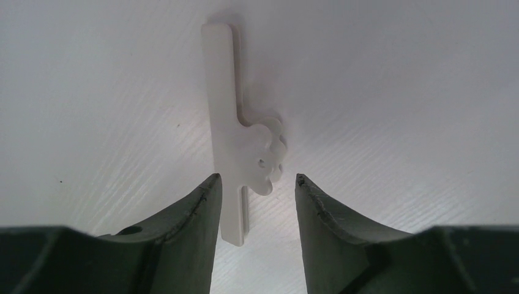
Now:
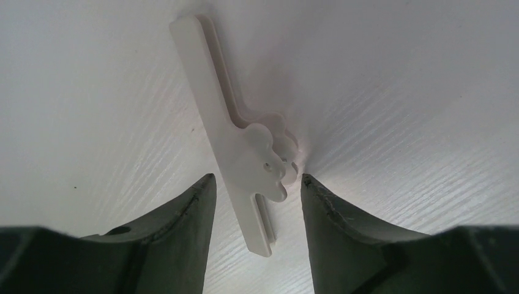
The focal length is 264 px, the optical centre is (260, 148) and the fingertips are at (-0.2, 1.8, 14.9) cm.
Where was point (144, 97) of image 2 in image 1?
[135, 95]
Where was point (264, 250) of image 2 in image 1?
[238, 240]
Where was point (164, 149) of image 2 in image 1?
[151, 143]
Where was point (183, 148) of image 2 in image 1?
[169, 142]
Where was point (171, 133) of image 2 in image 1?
[158, 128]
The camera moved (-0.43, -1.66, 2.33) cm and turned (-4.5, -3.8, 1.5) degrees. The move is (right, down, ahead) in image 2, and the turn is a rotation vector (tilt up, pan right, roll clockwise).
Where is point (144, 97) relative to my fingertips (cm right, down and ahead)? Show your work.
Match in image 1: (135, 95)
Lens distortion: small
Without the rotation = (135, 95) rotated by (4.5, 3.8, -1.5) degrees = (152, 78)
Shift in y = 78 - 97 = -19 px
Pixels from centre = 78 - 148 = -70 px
Depth = (focal length · move down - pixels from centre · move ahead) / shift = (264 · (-1.66) - (-70) · 2.33) / (-19) = (-438.24 - (-163.1)) / (-19) = -275.14 / (-19) = 14.5 cm
Right of the camera = (x - centre x) · depth / focal length = (144 - 260) · 14.5 / 264 = -6.4 cm
Down from the camera = (y - centre y) · depth / focal length = (97 - 148) · 14.5 / 264 = -2.8 cm
From the fingertips = (right, down, depth) - fingertips = (-6.4, -2.8, 14.5) - (-0.2, 1.8, 14.9) = (-6.2, -4.6, -0.4) cm
Would closing now pinch that exact spot? no
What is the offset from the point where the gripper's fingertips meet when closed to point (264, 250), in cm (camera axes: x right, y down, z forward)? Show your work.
Match in image 1: (238, 240)
Lens distortion: small
Without the rotation = (238, 240) rotated by (4.5, 3.8, -1.5) degrees = (258, 217)
Shift in y = 217 - 250 = -33 px
Pixels from centre = 217 - 148 = 69 px
Depth = (focal length · move down - pixels from centre · move ahead) / shift = (264 · (-1.66) - 69 · 2.33) / (-33) = (-438.24 - 160.77) / (-33) = -599.01 / (-33) = 18.2 cm
Right of the camera = (x - centre x) · depth / focal length = (264 - 260) · 18.2 / 264 = 0.3 cm
Down from the camera = (y - centre y) · depth / focal length = (250 - 148) · 18.2 / 264 = 7.0 cm
From the fingertips = (right, down, depth) - fingertips = (0.3, 7.0, 18.2) - (-0.2, 1.8, 14.9) = (0.5, 5.2, 3.3) cm
Would closing now pinch that exact spot? no
